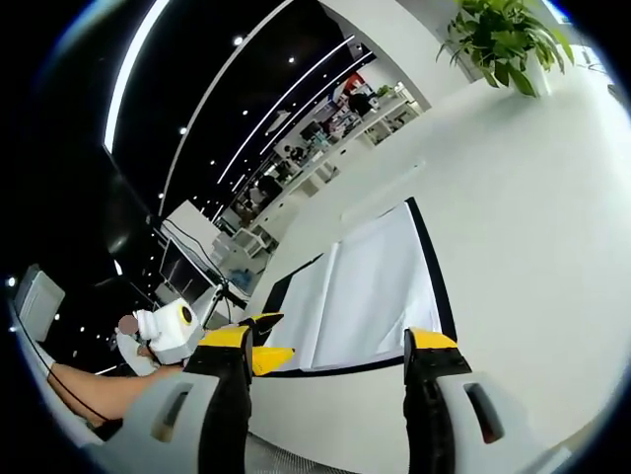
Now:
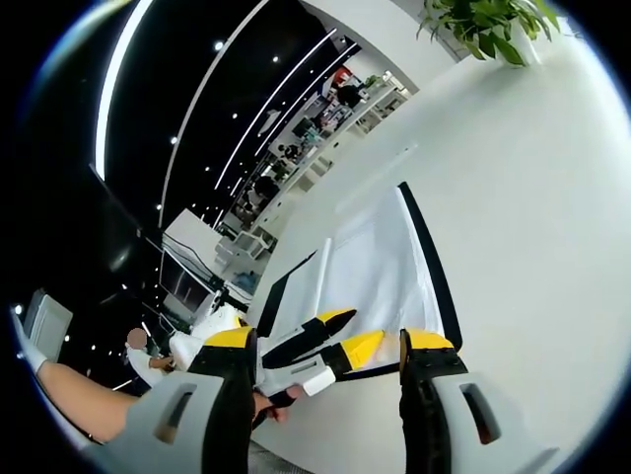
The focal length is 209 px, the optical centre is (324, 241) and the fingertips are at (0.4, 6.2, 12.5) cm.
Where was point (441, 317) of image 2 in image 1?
[440, 322]
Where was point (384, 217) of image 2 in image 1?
[391, 230]
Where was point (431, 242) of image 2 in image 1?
[434, 255]
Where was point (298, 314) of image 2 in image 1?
[301, 313]
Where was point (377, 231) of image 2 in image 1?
[384, 242]
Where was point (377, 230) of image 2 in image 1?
[384, 241]
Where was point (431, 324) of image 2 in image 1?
[431, 326]
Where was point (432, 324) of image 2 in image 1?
[432, 326]
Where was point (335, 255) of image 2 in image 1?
[342, 260]
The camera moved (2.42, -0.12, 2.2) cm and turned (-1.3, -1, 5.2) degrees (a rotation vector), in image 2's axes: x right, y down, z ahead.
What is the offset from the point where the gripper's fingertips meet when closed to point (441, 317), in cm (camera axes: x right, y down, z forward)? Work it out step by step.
Same point in image 1: (440, 322)
Lens distortion: too large to triangulate
Depth by eye: about 15.9 cm
Right of the camera: about 10.6 cm
Down from the camera: about 6.9 cm
From the fingertips = (right, down, depth) - fingertips = (10.6, 6.9, 15.9) - (0.4, 6.2, 12.5) = (10.2, 0.7, 3.4) cm
Would closing now pinch that exact spot? no
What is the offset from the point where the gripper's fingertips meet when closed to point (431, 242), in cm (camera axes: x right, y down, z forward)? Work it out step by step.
Same point in image 1: (434, 255)
Lens distortion: small
Without the rotation = (434, 255) rotated by (1.3, 1, -5.2) degrees = (439, 240)
Disparity in x = 439 - 431 = 8 px, too small to triangulate
Depth by eye: about 22.7 cm
Right of the camera: about 12.9 cm
Down from the camera: about 0.1 cm
From the fingertips = (right, down, depth) - fingertips = (12.9, 0.1, 22.7) - (0.4, 6.2, 12.5) = (12.5, -6.1, 10.2) cm
Would closing now pinch that exact spot? no
